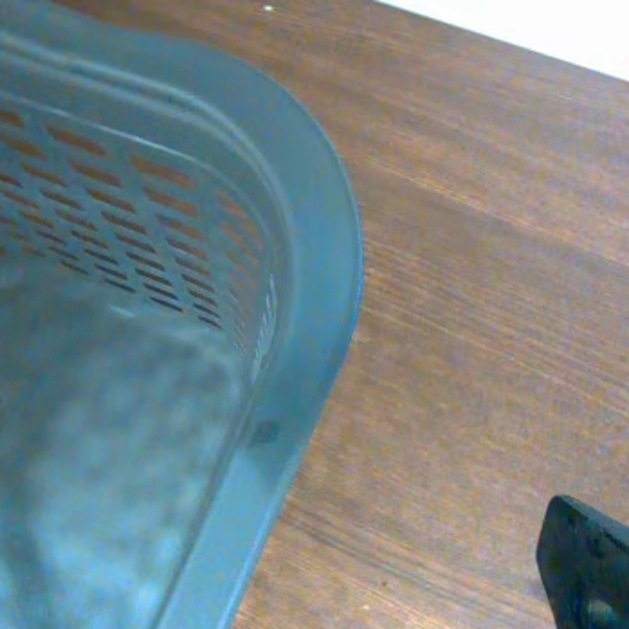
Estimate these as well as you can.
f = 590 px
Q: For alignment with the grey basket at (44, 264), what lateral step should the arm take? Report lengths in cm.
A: Estimate: 15.5 centimetres left.
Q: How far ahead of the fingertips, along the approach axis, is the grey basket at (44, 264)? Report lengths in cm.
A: Around 33.2 centimetres to go.
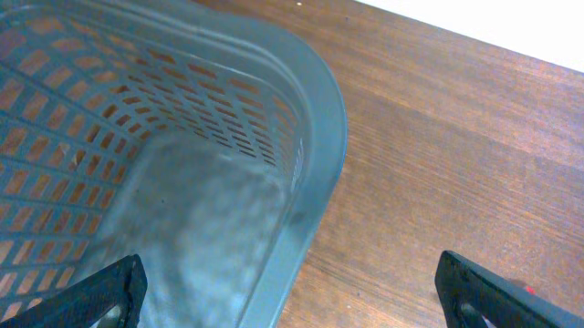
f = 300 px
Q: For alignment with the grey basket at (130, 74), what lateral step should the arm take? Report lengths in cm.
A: Estimate: 16.1 centimetres left.
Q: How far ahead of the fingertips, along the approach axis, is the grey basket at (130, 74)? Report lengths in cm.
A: Around 23.2 centimetres to go.
